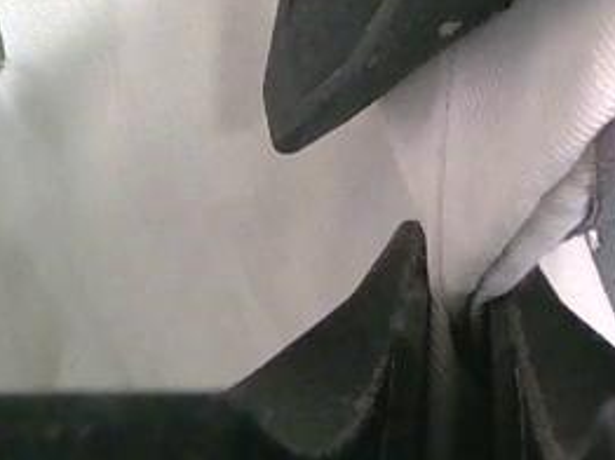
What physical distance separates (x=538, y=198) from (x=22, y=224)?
0.125m

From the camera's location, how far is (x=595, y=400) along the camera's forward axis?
78mm

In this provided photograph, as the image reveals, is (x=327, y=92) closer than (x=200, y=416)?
No

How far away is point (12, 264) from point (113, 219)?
23mm

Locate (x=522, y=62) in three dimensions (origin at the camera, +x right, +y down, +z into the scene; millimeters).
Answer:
(27, -21, 113)

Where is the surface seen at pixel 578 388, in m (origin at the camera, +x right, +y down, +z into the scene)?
(0.024, 0.014, 0.081)

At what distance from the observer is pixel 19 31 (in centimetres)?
19.6

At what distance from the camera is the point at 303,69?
0.138 meters

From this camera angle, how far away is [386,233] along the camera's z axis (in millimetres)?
183

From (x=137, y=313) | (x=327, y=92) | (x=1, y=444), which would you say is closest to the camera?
(x=1, y=444)

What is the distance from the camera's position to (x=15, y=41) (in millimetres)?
197

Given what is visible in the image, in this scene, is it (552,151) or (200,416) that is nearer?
(200,416)

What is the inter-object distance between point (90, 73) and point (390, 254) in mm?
91

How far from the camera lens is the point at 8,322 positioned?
0.204 m

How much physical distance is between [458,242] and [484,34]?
2.9cm

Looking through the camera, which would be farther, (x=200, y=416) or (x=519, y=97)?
(x=519, y=97)

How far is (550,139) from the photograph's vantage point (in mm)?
106

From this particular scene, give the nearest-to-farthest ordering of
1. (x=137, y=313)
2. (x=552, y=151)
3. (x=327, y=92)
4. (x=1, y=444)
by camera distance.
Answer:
(x=1, y=444) → (x=552, y=151) → (x=327, y=92) → (x=137, y=313)

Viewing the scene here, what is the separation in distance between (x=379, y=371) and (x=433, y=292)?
0.037 meters

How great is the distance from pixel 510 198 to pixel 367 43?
2.8 centimetres

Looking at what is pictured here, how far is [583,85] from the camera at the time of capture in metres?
0.099

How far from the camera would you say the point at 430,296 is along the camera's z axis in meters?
0.117

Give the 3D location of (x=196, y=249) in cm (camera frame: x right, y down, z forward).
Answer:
(-2.2, 0.4, 19.5)
